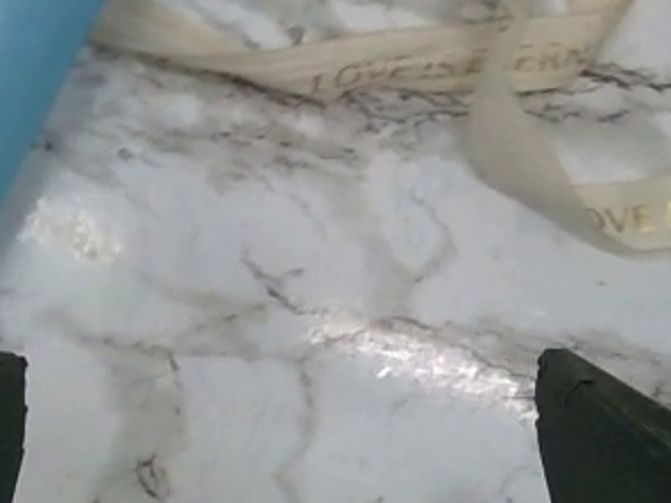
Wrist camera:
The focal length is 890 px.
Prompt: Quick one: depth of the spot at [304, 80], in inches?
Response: 11.3 inches

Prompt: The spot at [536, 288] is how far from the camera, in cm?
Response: 30.3 centimeters

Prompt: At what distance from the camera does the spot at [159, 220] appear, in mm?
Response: 283 millimeters

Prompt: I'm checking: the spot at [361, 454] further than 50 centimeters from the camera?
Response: no

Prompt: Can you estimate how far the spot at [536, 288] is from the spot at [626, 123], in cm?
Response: 7.0 centimeters

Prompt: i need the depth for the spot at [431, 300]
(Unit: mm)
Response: 296 millimeters

